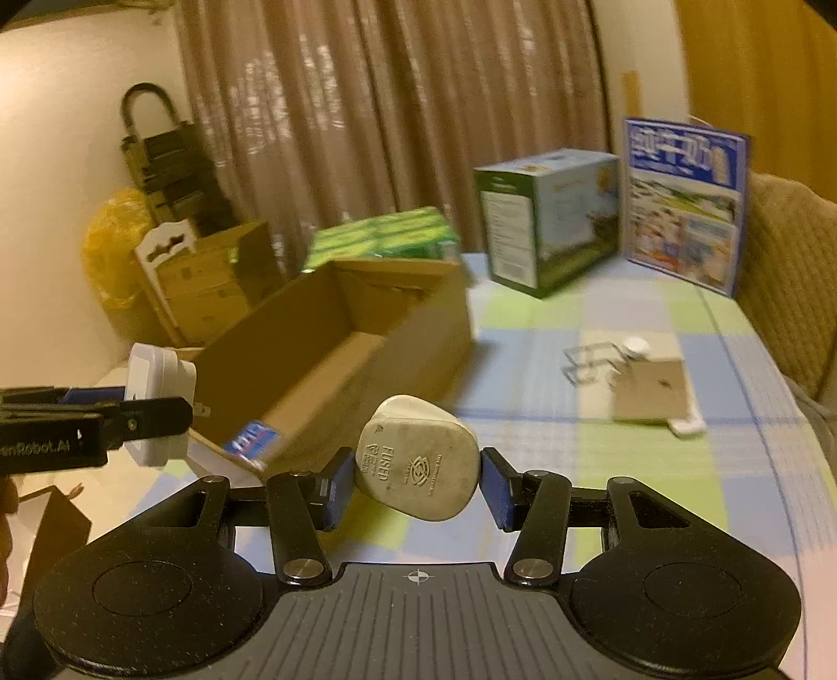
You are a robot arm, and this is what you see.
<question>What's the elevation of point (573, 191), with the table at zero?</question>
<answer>It's 16.0 centimeters up.</answer>
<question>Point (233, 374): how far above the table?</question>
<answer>It's 8.2 centimeters up.</answer>
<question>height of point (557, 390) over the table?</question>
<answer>It's 0.0 centimeters up.</answer>
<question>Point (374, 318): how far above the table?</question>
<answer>It's 3.4 centimeters up.</answer>
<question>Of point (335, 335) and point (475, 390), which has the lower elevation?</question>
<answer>It's point (475, 390).</answer>
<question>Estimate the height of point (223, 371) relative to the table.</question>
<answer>Its height is 9.5 centimeters.</answer>
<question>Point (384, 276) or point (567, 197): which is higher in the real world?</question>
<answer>It's point (567, 197).</answer>
